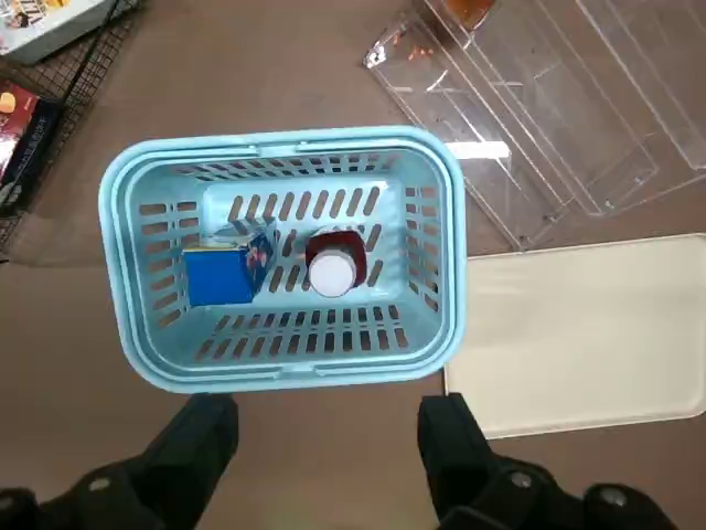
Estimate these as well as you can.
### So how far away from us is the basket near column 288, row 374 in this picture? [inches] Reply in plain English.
In camera coordinates, the basket near column 288, row 374 has a depth of 16.1 inches.

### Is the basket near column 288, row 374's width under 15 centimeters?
No

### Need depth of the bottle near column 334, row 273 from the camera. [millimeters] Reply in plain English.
From the lens, the bottle near column 334, row 273 is about 360 millimeters away.

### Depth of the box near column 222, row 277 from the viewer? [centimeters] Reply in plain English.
The camera is separated from the box near column 222, row 277 by 37.5 centimeters.

